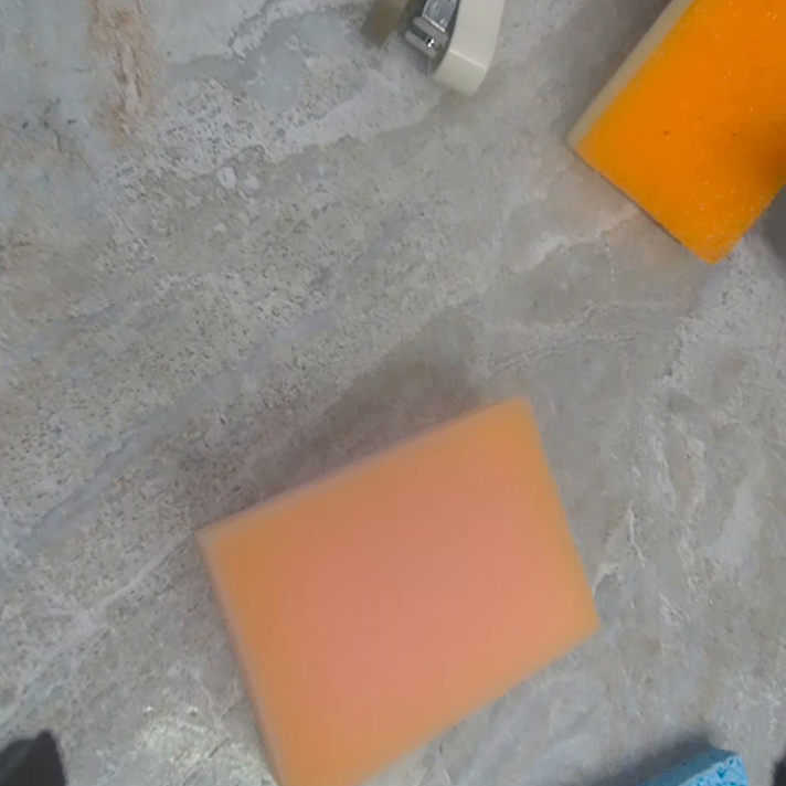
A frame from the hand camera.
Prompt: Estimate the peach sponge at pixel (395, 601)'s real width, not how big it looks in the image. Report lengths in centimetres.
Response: 10.0 cm.

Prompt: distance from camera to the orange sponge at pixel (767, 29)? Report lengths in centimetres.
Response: 24.3 cm.

